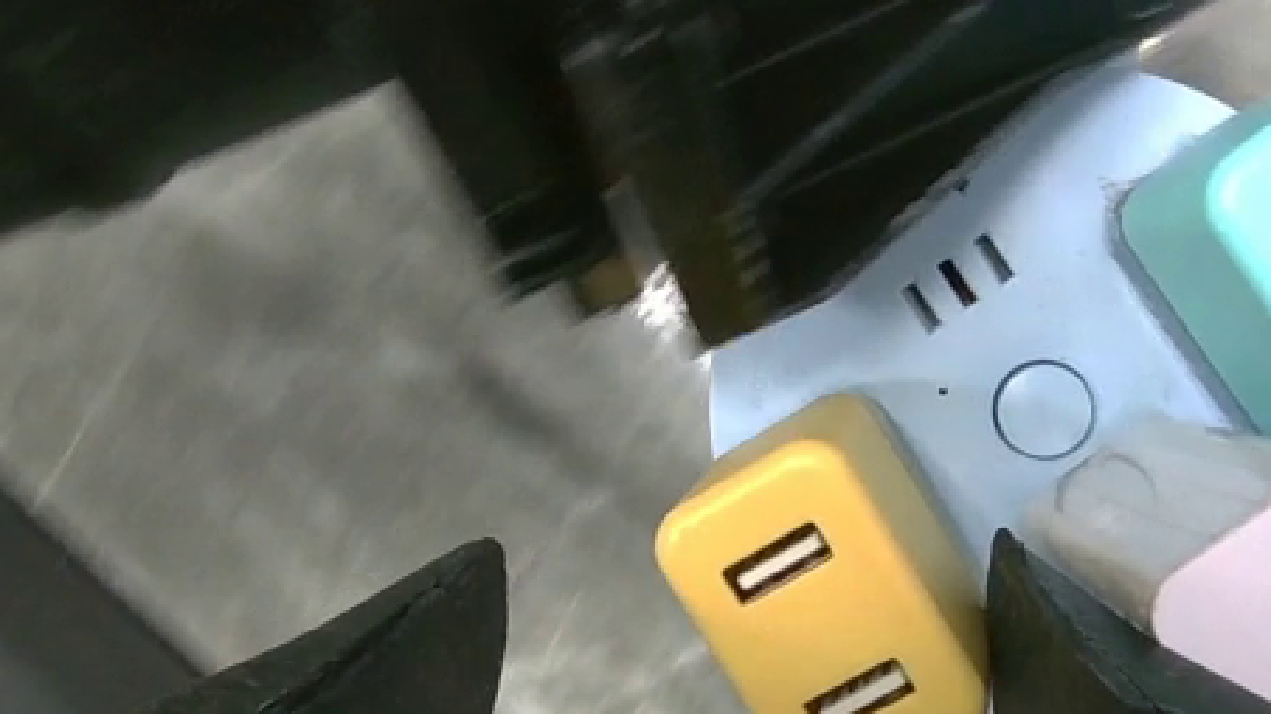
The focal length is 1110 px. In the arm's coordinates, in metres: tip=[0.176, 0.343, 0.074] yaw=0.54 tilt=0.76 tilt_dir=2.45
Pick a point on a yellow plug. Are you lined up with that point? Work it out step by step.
Yellow plug: pixel (808, 557)
Where the gripper would land if lowered vertically: (738, 569)
Gap right in the picture ≈ 0.014 m
Gap up in the picture ≈ 0.006 m
Picture right, in the arm's axes = (cos(yaw), sin(yaw)) = (cos(0.54), sin(0.54)) = (0.858, 0.514)
Picture up, in the arm's axes = (-sin(yaw), cos(yaw)) = (-0.514, 0.858)
Move = gap right × picture right + gap up × picture up = 0.014 × (0.858, 0.514) + 0.006 × (-0.514, 0.858) = (0.009, 0.012) m
New position = tip + move = (0.176, 0.343) + (0.009, 0.012) = (0.185, 0.355) m
Distance to move = √(0.009² + 0.012²) = 0.015 m
Lined up (within 0.02 m)? 0.015 < 0.02, so yes
